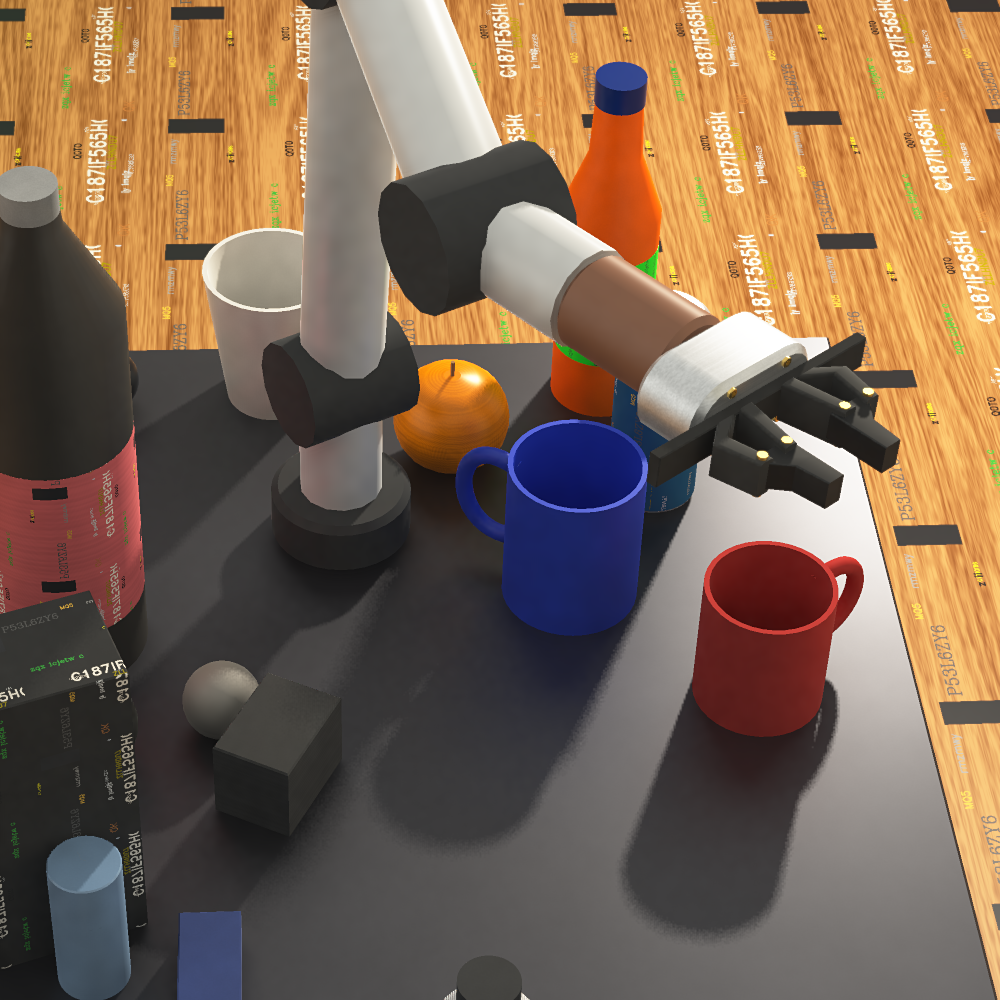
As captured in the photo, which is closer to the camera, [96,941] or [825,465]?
[825,465]

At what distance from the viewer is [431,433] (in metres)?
1.653

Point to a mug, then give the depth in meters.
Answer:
(564, 546), 1.549 meters

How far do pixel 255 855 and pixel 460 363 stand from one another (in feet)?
1.165

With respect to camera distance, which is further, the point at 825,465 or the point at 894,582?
the point at 894,582

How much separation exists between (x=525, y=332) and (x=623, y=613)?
1.213 meters

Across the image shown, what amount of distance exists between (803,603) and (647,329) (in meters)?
0.417

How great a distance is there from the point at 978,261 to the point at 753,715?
146.9cm

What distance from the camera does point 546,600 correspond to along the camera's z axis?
1.580m

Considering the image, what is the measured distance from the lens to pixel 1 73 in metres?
3.101

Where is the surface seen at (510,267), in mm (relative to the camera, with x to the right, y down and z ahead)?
(5, -101, 1215)

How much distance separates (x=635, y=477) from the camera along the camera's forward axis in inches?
62.33

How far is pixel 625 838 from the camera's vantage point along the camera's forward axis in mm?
1483

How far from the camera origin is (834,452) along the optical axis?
5.647 ft

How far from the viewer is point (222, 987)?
1373mm

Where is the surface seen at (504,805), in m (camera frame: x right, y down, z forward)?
(0.002, 0.163, 1.497)

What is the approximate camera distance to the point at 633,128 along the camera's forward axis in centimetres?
161.5
